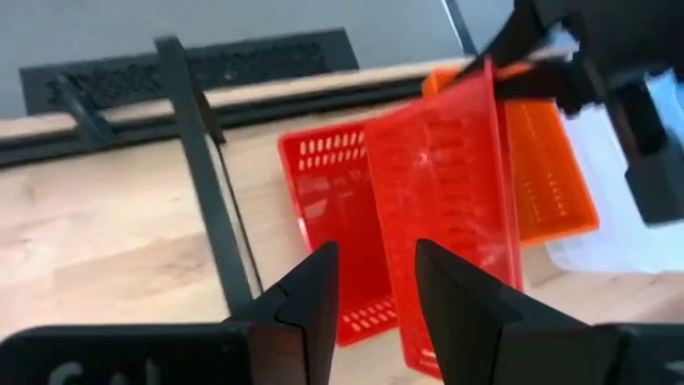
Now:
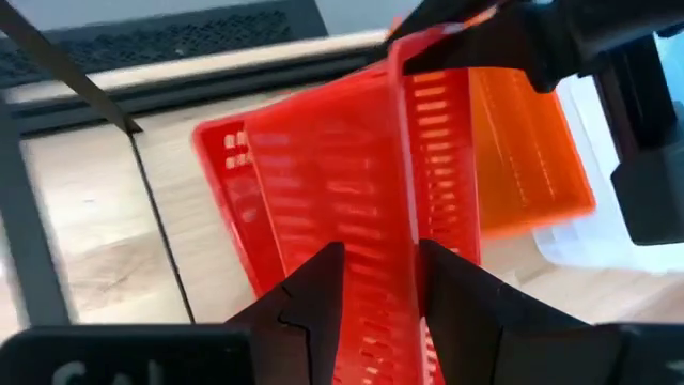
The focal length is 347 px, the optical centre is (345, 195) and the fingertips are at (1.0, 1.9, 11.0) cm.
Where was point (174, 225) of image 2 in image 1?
[249, 218]
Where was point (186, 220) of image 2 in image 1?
[257, 215]
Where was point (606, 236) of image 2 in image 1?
[611, 245]
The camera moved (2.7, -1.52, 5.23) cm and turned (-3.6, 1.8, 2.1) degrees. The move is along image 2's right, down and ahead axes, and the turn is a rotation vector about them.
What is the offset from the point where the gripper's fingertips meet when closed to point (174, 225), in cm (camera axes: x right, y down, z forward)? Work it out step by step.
Same point in image 1: (249, 218)
Lens distortion: small
With the camera's turn undone = (249, 218) rotated by (3.6, -1.8, -2.1) degrees = (238, 200)
Disparity in x = 238 − 174 = 64 px
Pixels from centre = 238 − 345 = -107 px
Depth = (focal length × move right − pixels from centre × move ahead) ÷ disparity = (347 × 2.7 − (-107) × 5.23) ÷ 64 = (936.9 − (-559.61)) ÷ 64 = 1496.51 ÷ 64 = 23.4 cm
Right of the camera = (x − centre x) × depth ÷ focal length = (174 − 345) × 23.4 ÷ 347 = -11.5 cm
Down from the camera = (y − centre y) × depth ÷ focal length = (225 − 195) × 23.4 ÷ 347 = 2.0 cm
From the fingertips = (right, down, depth) − fingertips = (-11.5, 2.0, 23.4) − (1.0, 1.9, 11.0) = (-12.5, 0.1, 12.4) cm
Is that point where the fingertips would close? no
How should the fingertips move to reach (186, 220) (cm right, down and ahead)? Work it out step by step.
Same point in image 1: (257, 215)
Lens distortion: small
With the camera's turn undone = (257, 215) rotated by (3.6, -1.8, -2.1) degrees = (246, 197)
Disparity in x = 246 − 186 = 60 px
Pixels from centre = 246 − 345 = -99 px
Depth = (focal length × move right − pixels from centre × move ahead) ÷ disparity = (347 × 2.7 − (-99) × 5.23) ÷ 60 = (936.9 − (-517.77)) ÷ 60 = 1454.67 ÷ 60 = 24.2 cm
Right of the camera = (x − centre x) × depth ÷ focal length = (186 − 345) × 24.2 ÷ 347 = -11.1 cm
Down from the camera = (y − centre y) × depth ÷ focal length = (220 − 195) × 24.2 ÷ 347 = 1.7 cm
From the fingertips = (right, down, depth) − fingertips = (-11.1, 1.7, 24.2) − (1.0, 1.9, 11.0) = (-12.1, -0.2, 13.2) cm
Is that point where the fingertips would close? no
